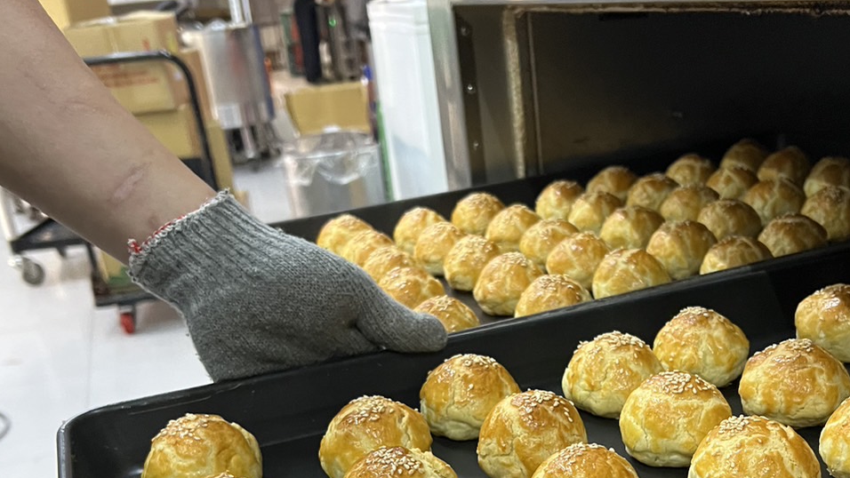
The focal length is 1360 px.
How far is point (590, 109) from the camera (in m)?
0.929
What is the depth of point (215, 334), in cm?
72.5
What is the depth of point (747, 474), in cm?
66.4
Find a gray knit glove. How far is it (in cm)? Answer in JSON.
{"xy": [269, 296], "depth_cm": 71.7}
